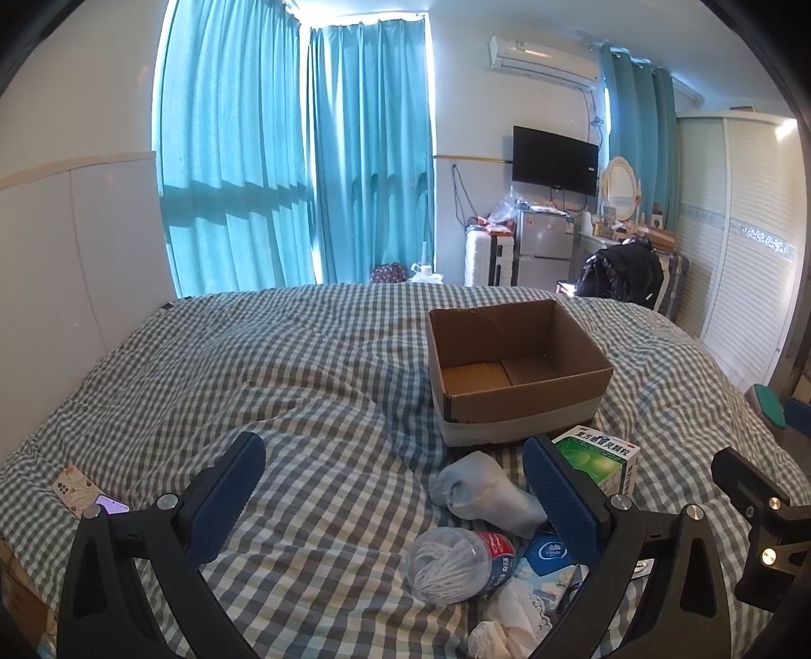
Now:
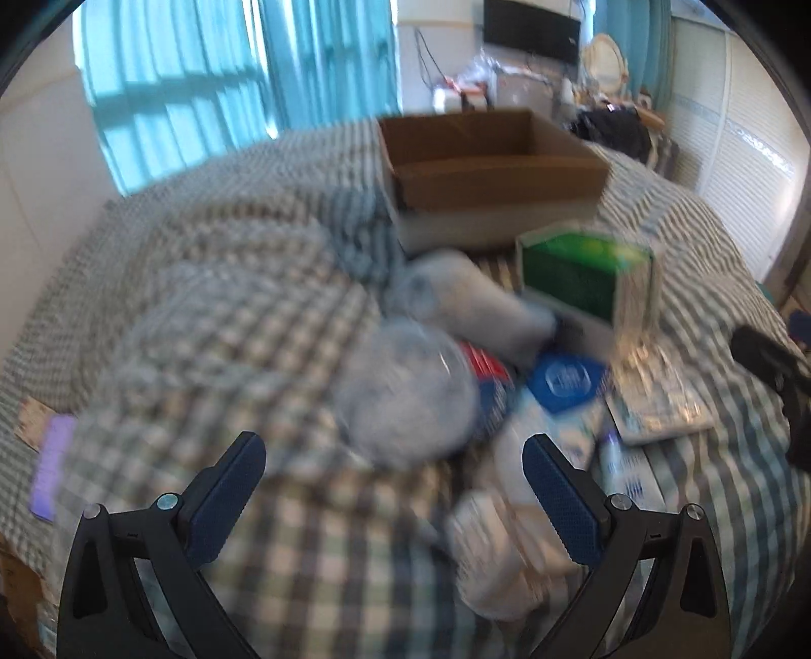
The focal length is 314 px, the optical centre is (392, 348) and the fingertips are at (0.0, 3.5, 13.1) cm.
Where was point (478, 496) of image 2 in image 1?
[486, 623]
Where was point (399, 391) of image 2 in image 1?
[444, 564]
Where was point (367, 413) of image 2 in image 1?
[422, 574]
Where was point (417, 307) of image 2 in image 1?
[456, 502]
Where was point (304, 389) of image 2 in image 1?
[383, 558]
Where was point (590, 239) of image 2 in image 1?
[586, 446]
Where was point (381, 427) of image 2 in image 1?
[431, 582]
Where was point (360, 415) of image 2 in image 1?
[418, 575]
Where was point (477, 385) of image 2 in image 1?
[491, 560]
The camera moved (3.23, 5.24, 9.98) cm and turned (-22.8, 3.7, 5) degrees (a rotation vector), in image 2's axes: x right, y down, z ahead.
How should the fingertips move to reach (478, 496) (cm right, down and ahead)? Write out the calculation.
In image 1: (486, 623)
Lens distortion: too large to triangulate
Depth by eye ≈ 12.1 cm
Right of the camera ≈ 3.7 cm
Down from the camera ≈ 6.4 cm
From the fingertips = (right, down, depth) − fingertips = (3.7, 6.4, 12.1) − (0.0, 3.5, 13.1) = (3.7, 2.9, -1.0) cm
Between the fingers? no
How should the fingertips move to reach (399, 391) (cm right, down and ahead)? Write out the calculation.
In image 1: (444, 564)
Lens distortion: too large to triangulate
Depth by eye ≈ 14.1 cm
Right of the camera = (x − centre x) × depth ÷ focal length = (399 − 392) × 14.1 ÷ 314 = 0.3 cm
Down from the camera = (y − centre y) × depth ÷ focal length = (391 − 348) × 14.1 ÷ 314 = 1.9 cm
From the fingertips = (right, down, depth) − fingertips = (0.3, 1.9, 14.1) − (0.0, 3.5, 13.1) = (0.3, -1.6, 1.0) cm
Between the fingers? maybe
